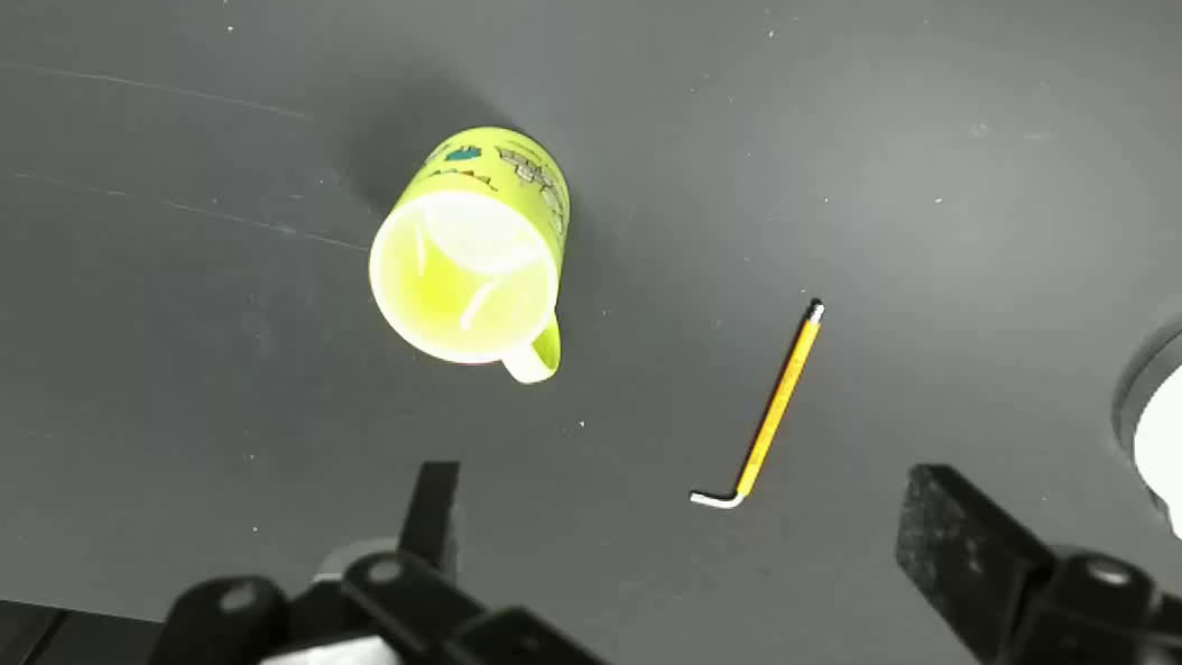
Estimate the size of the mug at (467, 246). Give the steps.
Physical size: about 12.2 cm
Opposite edges: (460, 363), (476, 128)
Apparent size = sqrt((476 - 460)^2 + (363 - 128)^2) = 236 px
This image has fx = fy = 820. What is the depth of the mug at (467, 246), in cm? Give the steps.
Distance = focal length * physical size / apparent size = 820 * 12.2 / 236 = 42.4 cm
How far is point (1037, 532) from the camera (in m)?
0.544
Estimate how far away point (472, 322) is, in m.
0.415
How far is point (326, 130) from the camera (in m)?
0.438
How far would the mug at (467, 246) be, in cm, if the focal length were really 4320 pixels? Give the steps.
Distance = focal length * physical size / apparent size = 4320 * 12.2 / 236 = 223.3 cm
